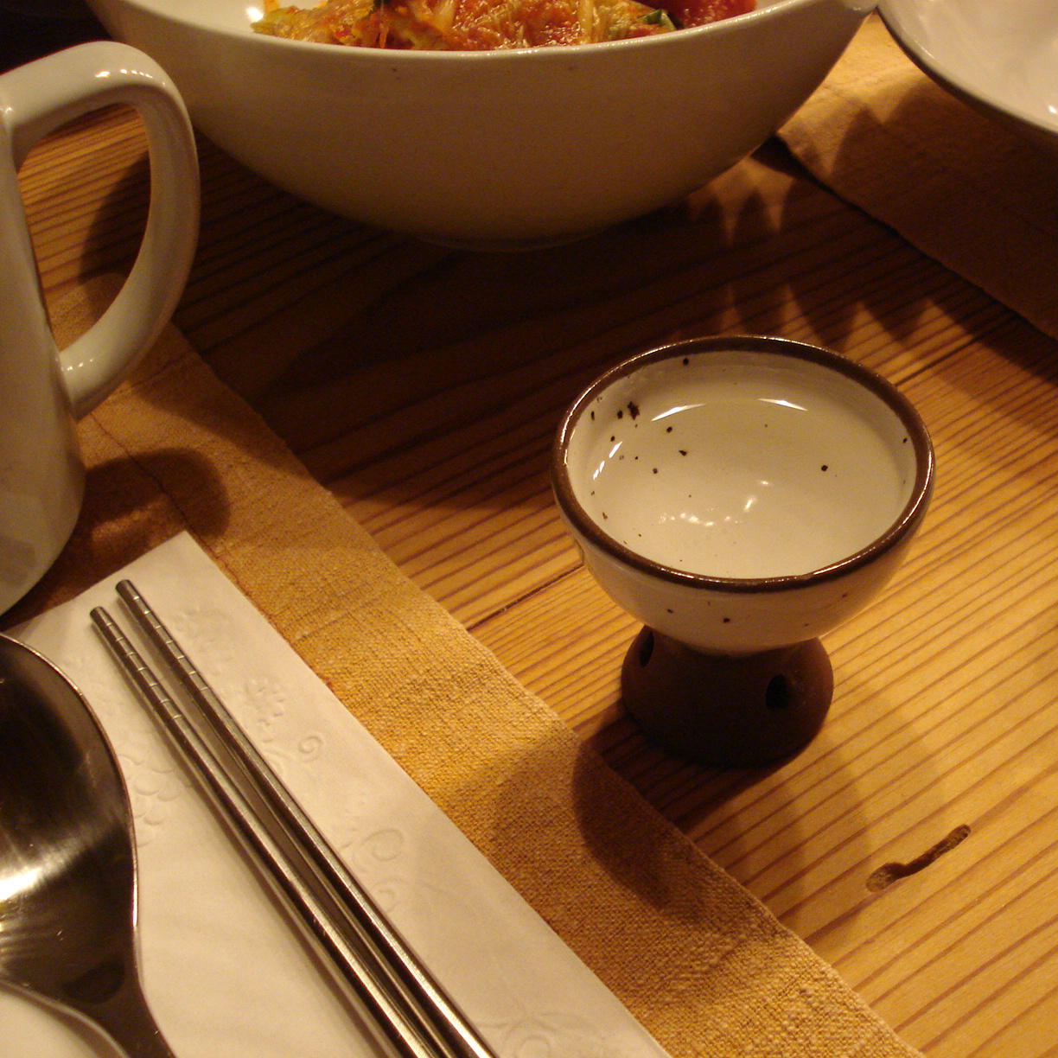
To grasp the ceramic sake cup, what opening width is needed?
6.3 centimeters wide.

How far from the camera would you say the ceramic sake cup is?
Approximately 24.2 centimeters.

